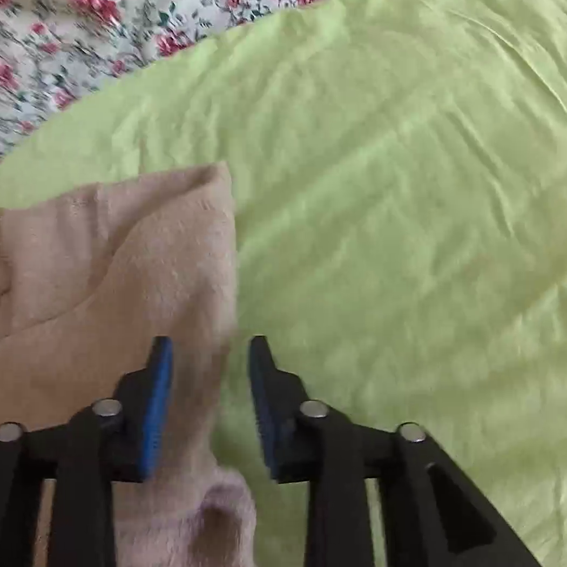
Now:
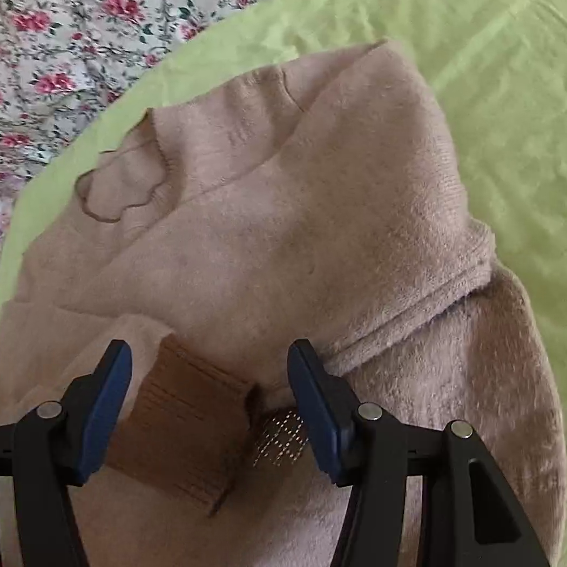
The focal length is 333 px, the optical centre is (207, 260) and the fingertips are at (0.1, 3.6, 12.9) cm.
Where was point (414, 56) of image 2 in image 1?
[248, 192]
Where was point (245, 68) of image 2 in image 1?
[83, 176]
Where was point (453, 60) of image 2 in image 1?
[290, 204]
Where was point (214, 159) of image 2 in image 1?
[40, 287]
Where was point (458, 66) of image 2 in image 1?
[295, 212]
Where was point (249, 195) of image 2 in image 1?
[60, 339]
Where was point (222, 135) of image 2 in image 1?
[50, 259]
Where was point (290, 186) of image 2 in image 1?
[90, 340]
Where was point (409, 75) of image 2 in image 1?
[213, 231]
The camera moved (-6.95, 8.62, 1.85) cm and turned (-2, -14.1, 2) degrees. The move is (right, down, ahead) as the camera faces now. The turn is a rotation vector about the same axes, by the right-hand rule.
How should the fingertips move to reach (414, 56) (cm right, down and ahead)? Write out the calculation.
Same point in image 1: (248, 192)
Lens distortion: too large to triangulate
Depth by eye ≈ 15.5 cm
Right of the camera ≈ 13.6 cm
Down from the camera ≈ -13.4 cm
Offset = (right, down, depth) - fingertips = (13.6, -13.4, 15.5) - (0.1, 3.6, 12.9) = (13.5, -17.0, 2.6) cm
If I closed now, would that point be between the fingertips? no
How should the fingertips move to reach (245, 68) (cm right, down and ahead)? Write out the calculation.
Same point in image 1: (83, 176)
Lens distortion: too large to triangulate
Depth by eye ≈ 25.8 cm
Right of the camera ≈ 3.4 cm
Down from the camera ≈ -17.0 cm
Offset = (right, down, depth) - fingertips = (3.4, -17.0, 25.8) - (0.1, 3.6, 12.9) = (3.3, -20.6, 12.9) cm
If I closed now, would that point be between the fingertips? no
